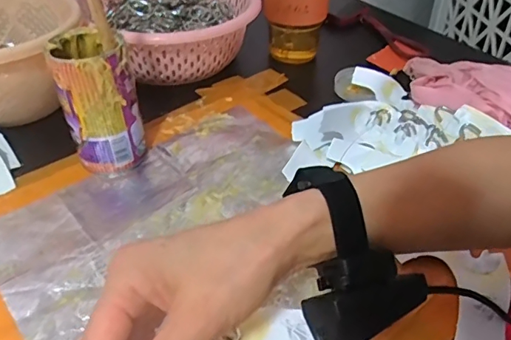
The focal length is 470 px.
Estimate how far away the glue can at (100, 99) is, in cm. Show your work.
Edges: (78, 27), (123, 169)
Real size ≈ 13.5 cm
Apparent size = √((123 - 78)² + (169 - 27)²) = 149 px
Distance from the camera = focal length · real size / apparent size = 470 · 13.5 / 149 = 42.6 cm
